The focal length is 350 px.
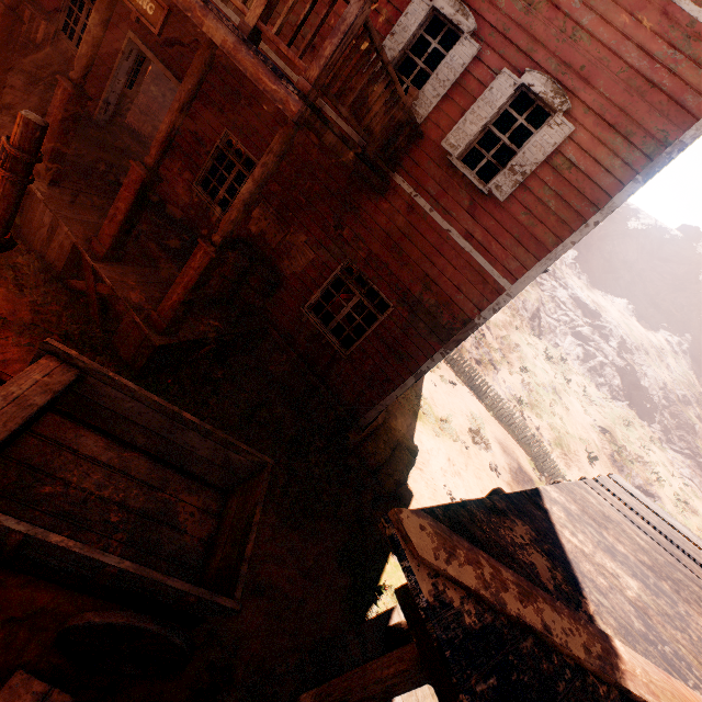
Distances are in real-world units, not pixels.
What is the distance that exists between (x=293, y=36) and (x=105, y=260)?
440cm

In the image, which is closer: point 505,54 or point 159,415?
point 159,415

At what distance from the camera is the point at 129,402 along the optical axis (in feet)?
12.5

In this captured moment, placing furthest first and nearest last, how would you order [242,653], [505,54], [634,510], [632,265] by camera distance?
[632,265] → [634,510] → [505,54] → [242,653]

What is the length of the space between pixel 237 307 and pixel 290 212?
230 cm

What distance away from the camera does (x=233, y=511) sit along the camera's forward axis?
4070 millimetres

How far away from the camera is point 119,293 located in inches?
215

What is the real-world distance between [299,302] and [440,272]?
3017 millimetres

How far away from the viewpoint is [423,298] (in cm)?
662

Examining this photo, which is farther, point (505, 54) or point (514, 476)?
point (514, 476)

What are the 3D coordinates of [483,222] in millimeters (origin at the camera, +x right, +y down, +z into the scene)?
(2276, -2219, 6043)

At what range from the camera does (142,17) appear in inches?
163

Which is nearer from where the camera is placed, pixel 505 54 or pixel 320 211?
pixel 505 54

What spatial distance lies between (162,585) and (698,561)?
7.46m

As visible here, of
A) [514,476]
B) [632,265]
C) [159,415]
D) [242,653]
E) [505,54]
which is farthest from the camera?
[632,265]

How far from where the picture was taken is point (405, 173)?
6.41m

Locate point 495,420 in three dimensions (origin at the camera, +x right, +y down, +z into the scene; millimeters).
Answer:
(8161, 3941, 19859)

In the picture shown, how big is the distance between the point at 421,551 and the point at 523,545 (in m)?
1.15

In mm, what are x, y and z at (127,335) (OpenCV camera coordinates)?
(-3619, -258, 5691)

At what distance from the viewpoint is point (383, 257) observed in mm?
6781

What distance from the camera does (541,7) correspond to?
5.30 metres

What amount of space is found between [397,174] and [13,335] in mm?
6536

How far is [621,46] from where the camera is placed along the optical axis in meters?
5.03
